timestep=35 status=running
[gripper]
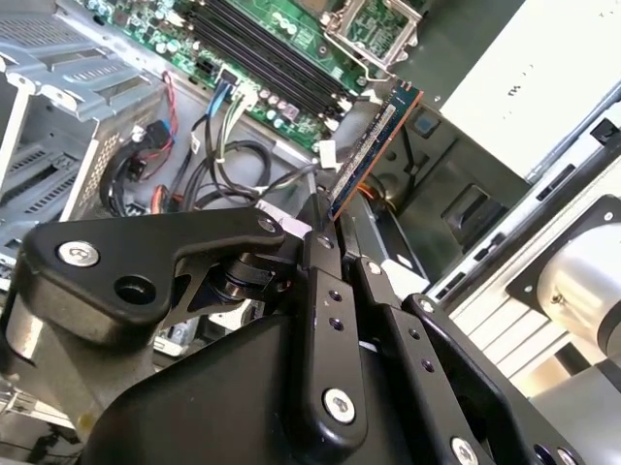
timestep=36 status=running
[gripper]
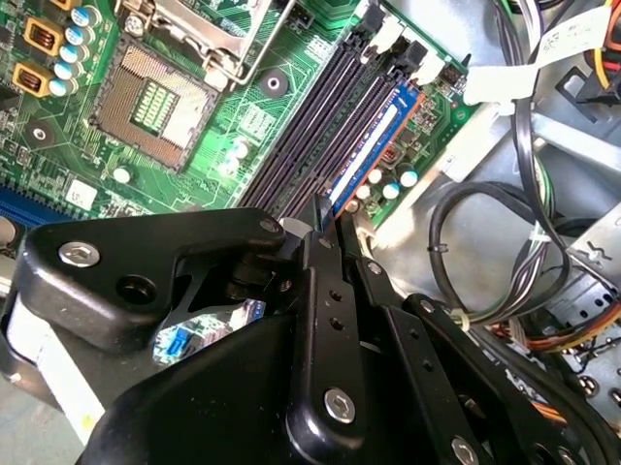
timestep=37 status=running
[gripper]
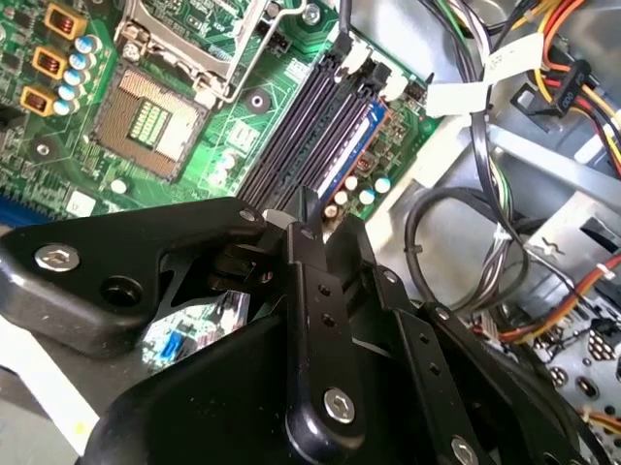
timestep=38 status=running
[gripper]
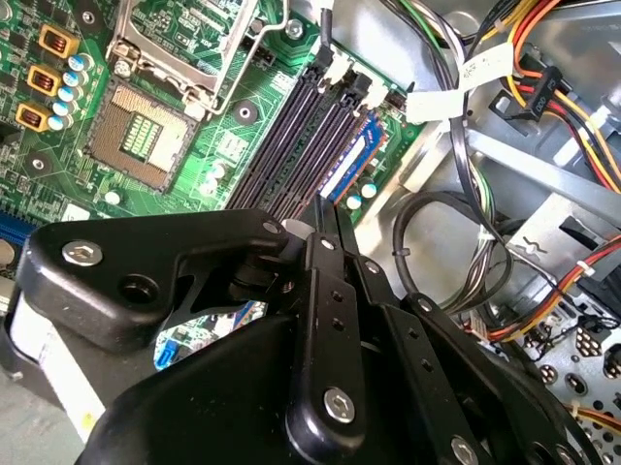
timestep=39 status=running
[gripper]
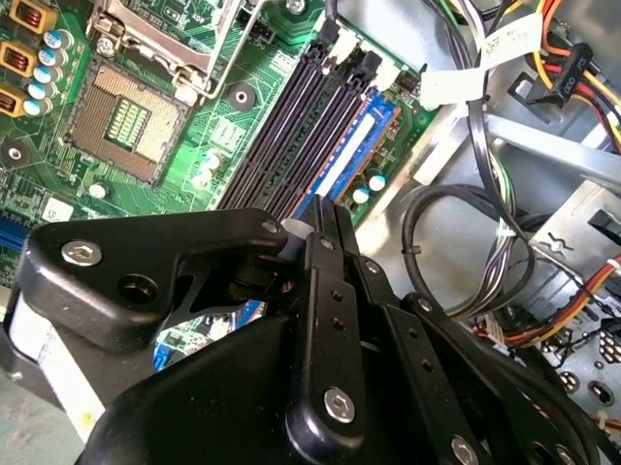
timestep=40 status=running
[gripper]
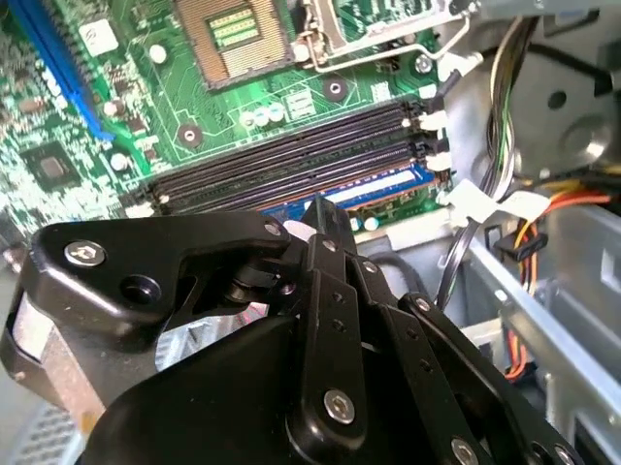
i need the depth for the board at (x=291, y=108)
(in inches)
7.4 inches.
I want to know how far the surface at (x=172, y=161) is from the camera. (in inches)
7.7 inches.
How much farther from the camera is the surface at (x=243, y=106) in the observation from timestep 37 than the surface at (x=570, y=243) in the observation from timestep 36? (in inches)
0.9 inches.
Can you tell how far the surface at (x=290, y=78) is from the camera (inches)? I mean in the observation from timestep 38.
7.1 inches.
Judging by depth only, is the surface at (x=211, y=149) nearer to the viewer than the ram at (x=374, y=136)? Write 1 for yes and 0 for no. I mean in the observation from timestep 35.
0
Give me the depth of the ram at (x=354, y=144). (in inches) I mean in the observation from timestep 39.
6.9 inches.
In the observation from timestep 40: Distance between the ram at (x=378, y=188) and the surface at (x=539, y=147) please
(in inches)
4.2 inches.
